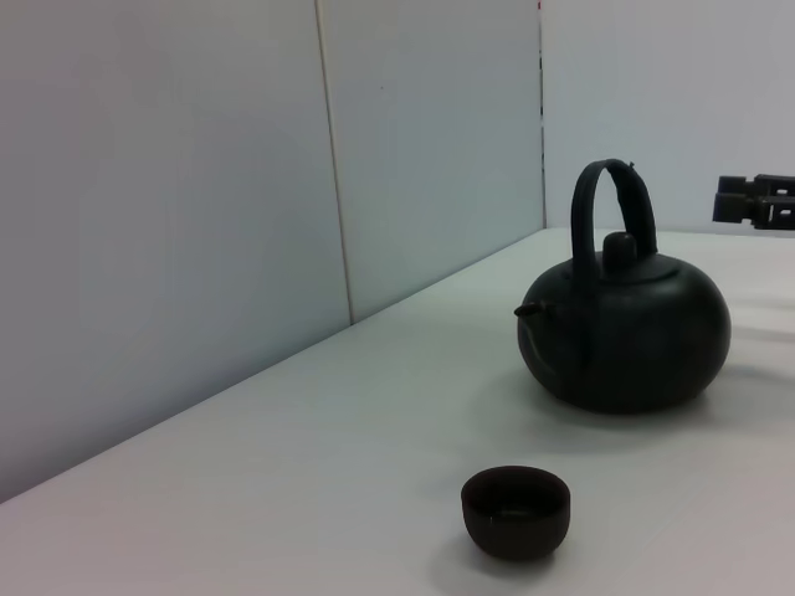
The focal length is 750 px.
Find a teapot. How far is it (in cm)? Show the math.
Pixel: (625, 325)
Edge pixels: (525, 361), (675, 258)
Size in pixels = sqrt((675 - 525)^2 + (361 - 258)^2) = 182 px
Physical size: about 11.6 cm
Depth = focal length * physical size / size in pixels = 750 * 11.6 / 182 = 47.8 cm
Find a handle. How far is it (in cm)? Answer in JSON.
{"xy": [634, 193], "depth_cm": 51.4}
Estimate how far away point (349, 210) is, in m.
0.690
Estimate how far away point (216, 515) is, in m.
0.422
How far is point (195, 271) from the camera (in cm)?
56.4
